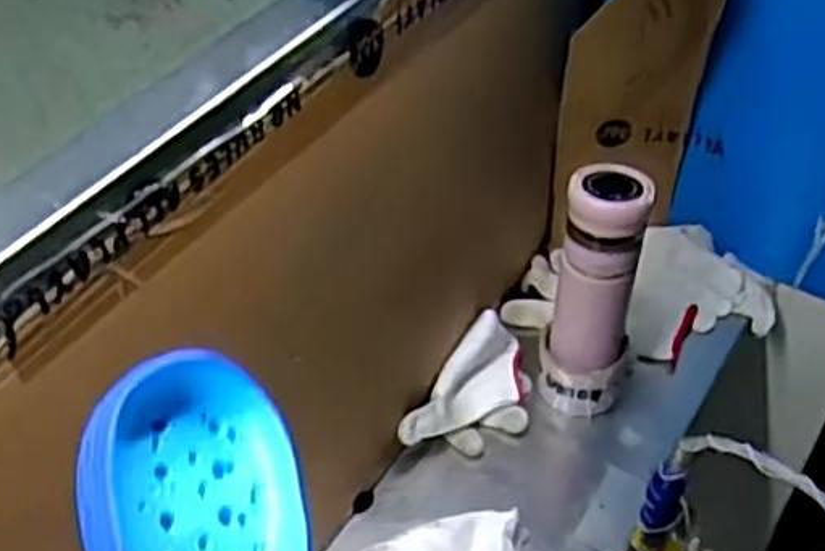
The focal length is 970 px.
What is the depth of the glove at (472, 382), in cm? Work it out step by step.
Edges: (497, 313), (401, 444)
Actual span ≈ 15.0 cm
Span in the image = √((497 - 401)² + (444 - 313)²) = 162 px
Distance = focal length × actual span / span in the image = 970 × 15.0 / 162 = 89.8 cm
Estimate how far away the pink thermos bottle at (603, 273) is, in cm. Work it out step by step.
Edges: (616, 164), (572, 416)
Actual span ≈ 22.6 cm
Span in the image = √((616 - 572)² + (416 - 164)²) = 256 px
Distance = focal length × actual span / span in the image = 970 × 22.6 / 256 = 85.6 cm
